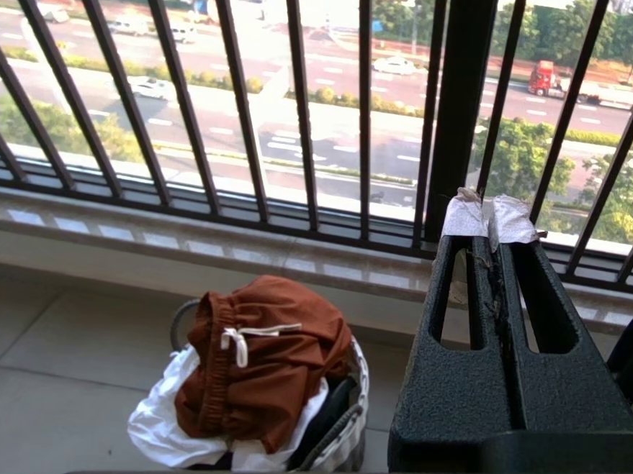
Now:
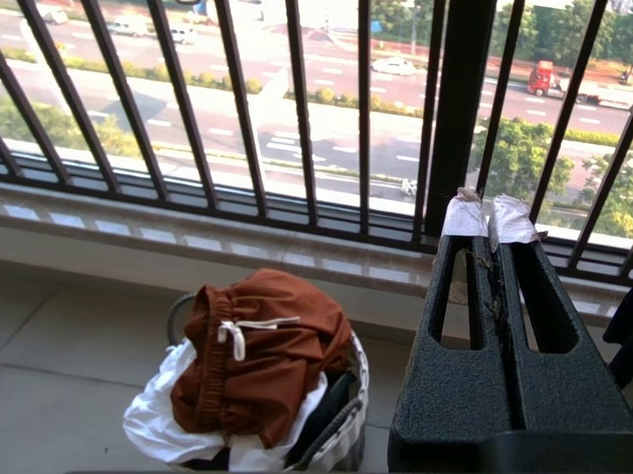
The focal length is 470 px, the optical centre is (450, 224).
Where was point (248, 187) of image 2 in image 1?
[250, 192]
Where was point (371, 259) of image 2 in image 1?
[371, 264]
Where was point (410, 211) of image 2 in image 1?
[410, 217]
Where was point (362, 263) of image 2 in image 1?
[363, 268]
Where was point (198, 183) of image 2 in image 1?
[200, 188]
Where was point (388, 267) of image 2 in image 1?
[388, 273]
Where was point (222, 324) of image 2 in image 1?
[225, 331]
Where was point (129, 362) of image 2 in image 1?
[132, 366]
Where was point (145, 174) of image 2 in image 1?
[147, 179]
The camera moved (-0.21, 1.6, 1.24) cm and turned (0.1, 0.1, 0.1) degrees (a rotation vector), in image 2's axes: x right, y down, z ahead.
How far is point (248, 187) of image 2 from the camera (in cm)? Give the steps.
In image 1: (250, 192)
Lens distortion: small
With the camera's turn undone = (250, 192) rotated by (-0.1, -0.1, -0.1) degrees = (249, 193)
Disparity in y = 193 − 187 = 6 px, too small to triangulate
Depth by eye ≈ 117.2 cm
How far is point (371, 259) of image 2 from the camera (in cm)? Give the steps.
In image 1: (371, 264)
Lens distortion: small
With the camera's turn undone = (371, 264) rotated by (-0.1, -0.1, -0.1) degrees = (370, 265)
Disparity in y = 265 − 259 = 6 px, too small to triangulate
Depth by eye ≈ 116.1 cm
